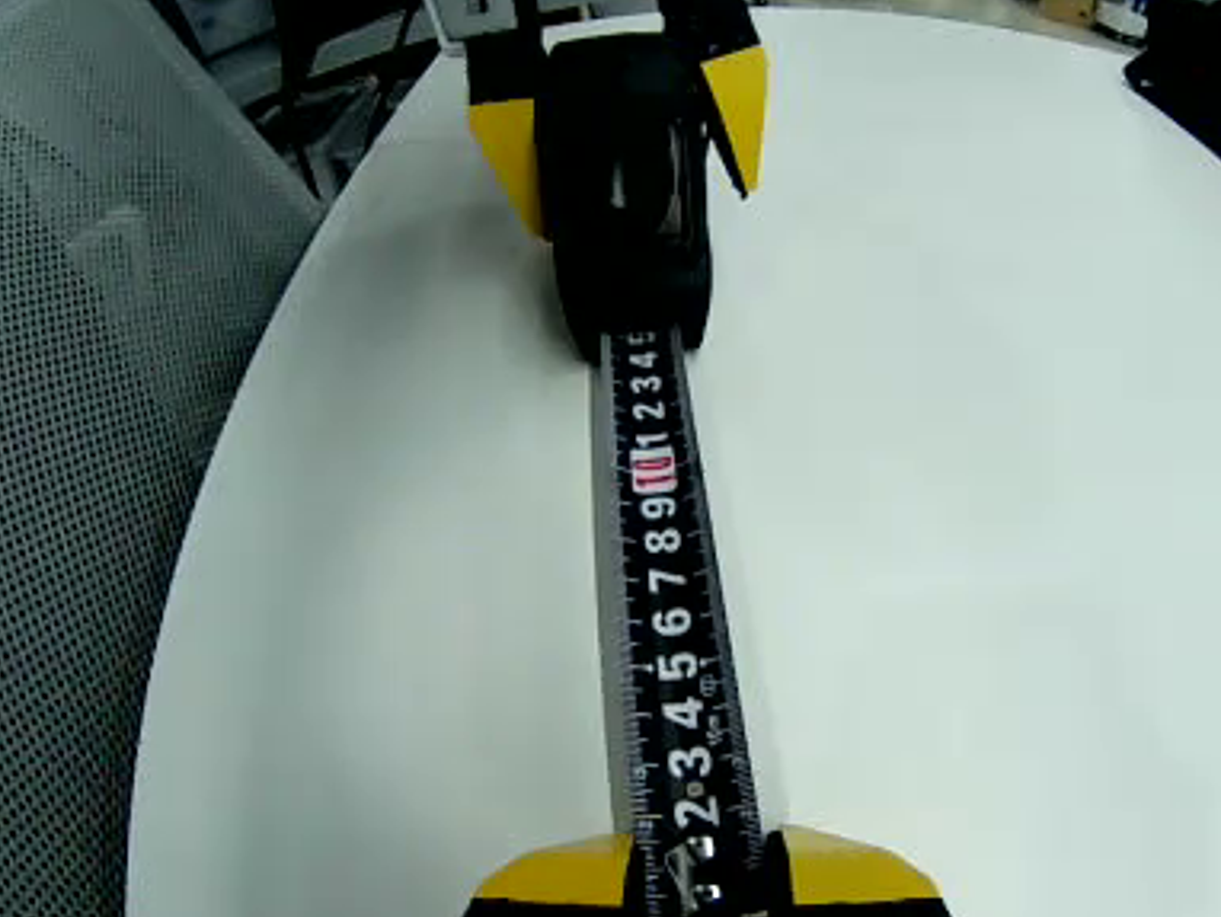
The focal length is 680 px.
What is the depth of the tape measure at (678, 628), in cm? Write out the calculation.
Physical size ≈ 2.4 cm
Opposite edges: (609, 639), (723, 621)
Size in pixels = sqrt((723 - 609)^2 + (639 - 621)^2) = 115 px
Depth = focal length * physical size / size in pixels = 680 * 2.4 / 115 = 14.2 cm
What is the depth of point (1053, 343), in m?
0.204
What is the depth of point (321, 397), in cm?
20.1
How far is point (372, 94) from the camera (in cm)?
123.2
